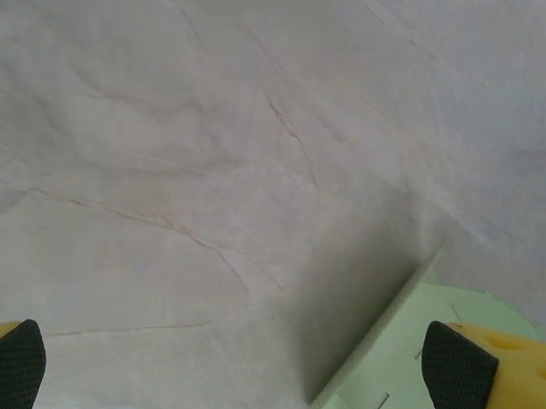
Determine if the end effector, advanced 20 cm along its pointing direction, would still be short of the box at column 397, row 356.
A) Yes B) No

B

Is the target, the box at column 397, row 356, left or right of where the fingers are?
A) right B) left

A

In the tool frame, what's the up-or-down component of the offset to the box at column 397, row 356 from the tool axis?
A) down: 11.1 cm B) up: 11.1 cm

A

